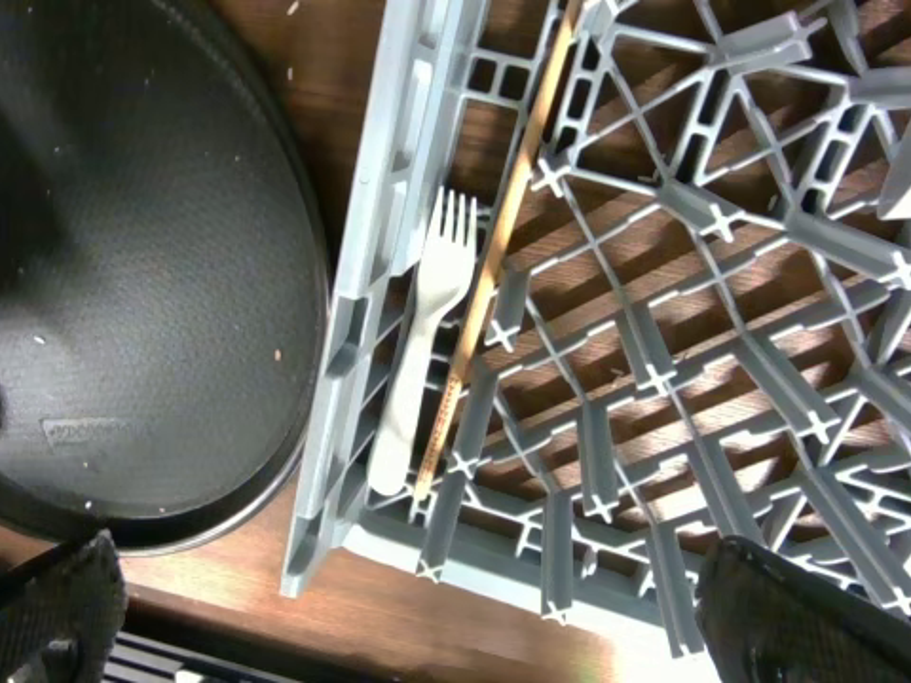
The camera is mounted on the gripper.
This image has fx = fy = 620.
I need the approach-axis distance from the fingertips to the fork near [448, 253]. ~7.5 inches.
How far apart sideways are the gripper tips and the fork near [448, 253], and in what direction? Right 0.6 inches.
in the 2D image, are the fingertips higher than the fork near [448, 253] No.
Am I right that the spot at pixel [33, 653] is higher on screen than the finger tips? No.
